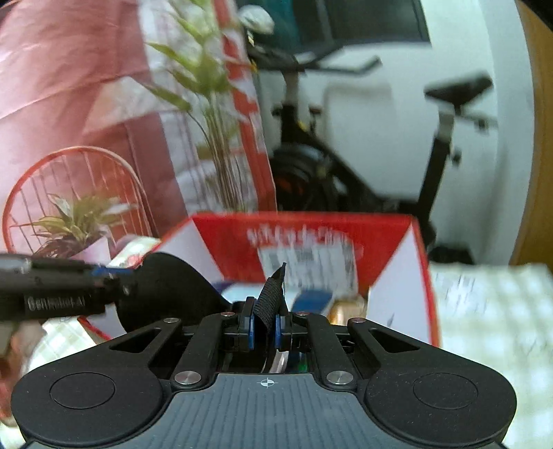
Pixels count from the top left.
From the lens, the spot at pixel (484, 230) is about 33.4 inches away.
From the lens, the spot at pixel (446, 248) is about 38.8 inches away.
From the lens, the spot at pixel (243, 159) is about 34.8 inches away.
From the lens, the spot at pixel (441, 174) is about 26.3 inches away.
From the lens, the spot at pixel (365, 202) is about 28.4 inches away.
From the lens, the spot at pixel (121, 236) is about 24.3 inches away.
